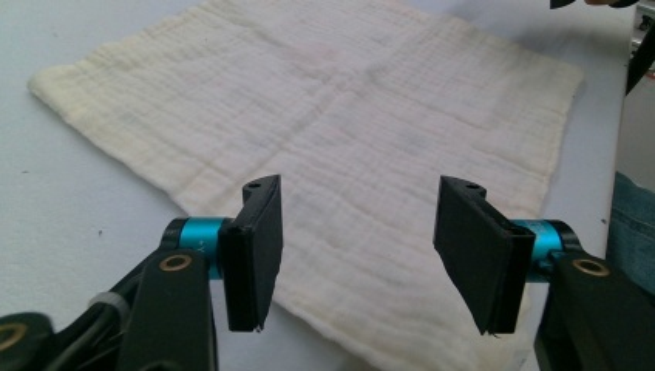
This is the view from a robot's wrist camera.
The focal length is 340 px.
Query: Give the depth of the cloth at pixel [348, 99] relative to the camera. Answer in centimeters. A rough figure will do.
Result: About 23 cm.
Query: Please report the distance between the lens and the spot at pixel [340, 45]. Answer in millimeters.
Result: About 275 mm.
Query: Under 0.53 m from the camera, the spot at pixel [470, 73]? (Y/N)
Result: Y.
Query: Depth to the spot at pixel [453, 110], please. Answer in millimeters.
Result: About 234 mm.
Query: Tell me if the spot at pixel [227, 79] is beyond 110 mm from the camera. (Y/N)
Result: Y.
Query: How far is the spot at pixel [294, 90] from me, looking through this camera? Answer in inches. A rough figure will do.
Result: About 9 in.
